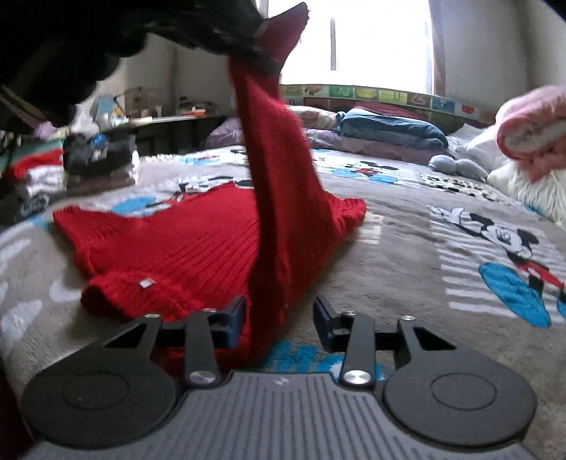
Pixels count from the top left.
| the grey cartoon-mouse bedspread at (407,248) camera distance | 30 cm |
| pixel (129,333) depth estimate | 7 cm |
